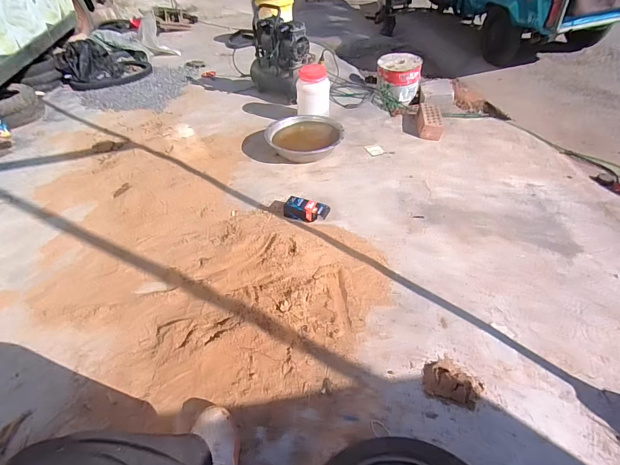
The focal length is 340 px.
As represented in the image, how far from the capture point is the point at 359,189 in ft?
4.614

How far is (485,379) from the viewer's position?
877 millimetres

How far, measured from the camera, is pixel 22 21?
201.0cm

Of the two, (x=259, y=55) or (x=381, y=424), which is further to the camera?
(x=259, y=55)

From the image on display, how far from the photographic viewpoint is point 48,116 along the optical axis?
77.28 inches

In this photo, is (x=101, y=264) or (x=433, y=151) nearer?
(x=101, y=264)

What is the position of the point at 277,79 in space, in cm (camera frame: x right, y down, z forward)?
(-18.5, -88.2, 196.3)

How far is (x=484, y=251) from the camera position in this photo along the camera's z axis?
123.7 cm

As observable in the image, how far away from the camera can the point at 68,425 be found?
820 mm

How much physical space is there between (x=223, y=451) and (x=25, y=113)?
82.91 inches

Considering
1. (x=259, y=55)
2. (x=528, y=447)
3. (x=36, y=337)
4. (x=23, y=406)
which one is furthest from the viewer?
(x=259, y=55)

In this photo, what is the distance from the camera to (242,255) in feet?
3.786

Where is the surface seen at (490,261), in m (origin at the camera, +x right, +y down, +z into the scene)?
(0.638, 0.103, 1.204)

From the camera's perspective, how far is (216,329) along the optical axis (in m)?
0.962

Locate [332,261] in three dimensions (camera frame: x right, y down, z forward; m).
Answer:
(0.075, 0.097, 1.147)

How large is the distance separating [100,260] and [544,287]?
1527 mm

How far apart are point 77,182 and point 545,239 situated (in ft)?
6.476

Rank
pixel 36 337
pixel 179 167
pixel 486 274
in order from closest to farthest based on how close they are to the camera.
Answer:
pixel 36 337
pixel 486 274
pixel 179 167

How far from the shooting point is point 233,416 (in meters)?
0.808

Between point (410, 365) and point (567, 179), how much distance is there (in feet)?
4.556

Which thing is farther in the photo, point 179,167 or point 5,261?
point 179,167

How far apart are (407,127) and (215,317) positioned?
144.6 centimetres

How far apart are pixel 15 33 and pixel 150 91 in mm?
726
